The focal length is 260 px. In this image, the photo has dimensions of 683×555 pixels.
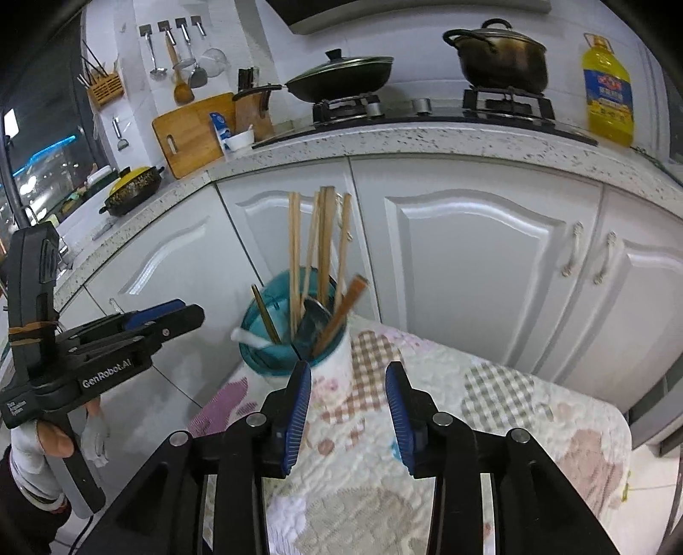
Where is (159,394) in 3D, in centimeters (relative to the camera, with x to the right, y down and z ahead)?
(-55.4, 27.3, 61.2)

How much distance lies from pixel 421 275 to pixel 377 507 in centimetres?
44.0

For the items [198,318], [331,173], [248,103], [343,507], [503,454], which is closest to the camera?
[503,454]

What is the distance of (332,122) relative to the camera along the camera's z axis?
575 millimetres

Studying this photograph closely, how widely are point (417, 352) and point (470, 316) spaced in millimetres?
267

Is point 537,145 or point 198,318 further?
point 537,145

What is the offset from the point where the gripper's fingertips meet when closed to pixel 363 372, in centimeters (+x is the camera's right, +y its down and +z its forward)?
(2.5, 5.6, 21.5)

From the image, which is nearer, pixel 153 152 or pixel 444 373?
pixel 444 373

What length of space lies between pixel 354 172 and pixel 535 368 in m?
0.623

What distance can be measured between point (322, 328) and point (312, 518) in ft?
0.690

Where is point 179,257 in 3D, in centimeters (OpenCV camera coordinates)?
(-45.1, -12.4, 61.2)

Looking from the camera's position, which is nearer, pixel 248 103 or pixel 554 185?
pixel 554 185

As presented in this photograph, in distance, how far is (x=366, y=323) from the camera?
0.405 meters

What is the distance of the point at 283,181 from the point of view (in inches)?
20.81

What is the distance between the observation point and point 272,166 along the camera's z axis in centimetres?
50.8

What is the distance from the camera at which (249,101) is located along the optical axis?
0.722 meters

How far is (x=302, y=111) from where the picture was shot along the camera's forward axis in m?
0.906

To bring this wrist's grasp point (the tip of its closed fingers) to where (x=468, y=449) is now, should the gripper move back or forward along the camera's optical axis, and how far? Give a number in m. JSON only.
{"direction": "back", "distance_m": 0.066}

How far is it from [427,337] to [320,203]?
514 millimetres

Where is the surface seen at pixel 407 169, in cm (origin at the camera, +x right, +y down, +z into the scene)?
(10.3, -22.1, 38.7)

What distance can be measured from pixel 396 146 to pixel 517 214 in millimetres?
220

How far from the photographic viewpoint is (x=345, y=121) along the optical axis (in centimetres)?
52.6

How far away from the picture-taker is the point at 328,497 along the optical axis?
22.9cm

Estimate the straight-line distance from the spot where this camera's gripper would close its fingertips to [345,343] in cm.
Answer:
12.7

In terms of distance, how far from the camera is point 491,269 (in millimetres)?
433

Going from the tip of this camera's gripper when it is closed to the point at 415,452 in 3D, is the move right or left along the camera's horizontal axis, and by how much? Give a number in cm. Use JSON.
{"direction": "right", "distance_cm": 2.2}

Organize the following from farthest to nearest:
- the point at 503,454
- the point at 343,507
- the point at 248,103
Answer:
the point at 248,103, the point at 343,507, the point at 503,454
